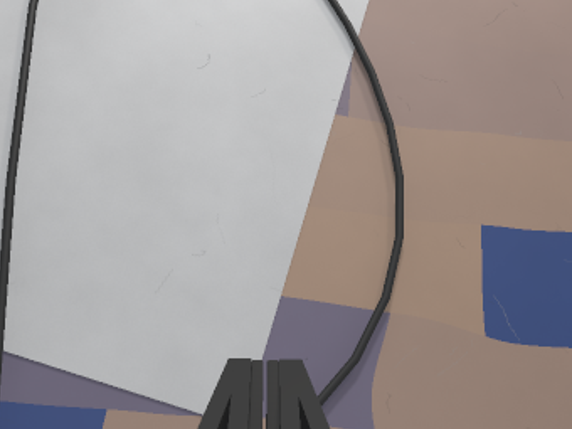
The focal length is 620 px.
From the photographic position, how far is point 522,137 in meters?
0.315

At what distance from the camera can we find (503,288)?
0.280 m

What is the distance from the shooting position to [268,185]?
0.923 feet

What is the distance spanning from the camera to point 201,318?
0.252 meters

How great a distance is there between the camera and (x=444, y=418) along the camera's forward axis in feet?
0.826

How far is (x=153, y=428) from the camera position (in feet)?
0.760

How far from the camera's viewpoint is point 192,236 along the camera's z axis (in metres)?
0.266

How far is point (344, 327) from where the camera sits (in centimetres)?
26.1

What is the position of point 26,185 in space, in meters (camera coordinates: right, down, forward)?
(-0.112, -0.012, 0.263)

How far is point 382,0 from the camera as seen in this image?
33.7 cm
